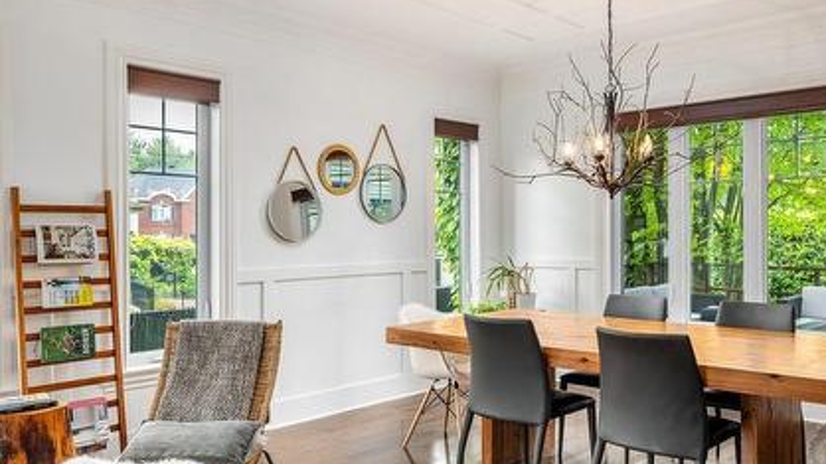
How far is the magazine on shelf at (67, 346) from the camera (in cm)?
376.8
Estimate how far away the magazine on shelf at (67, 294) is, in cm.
378.1
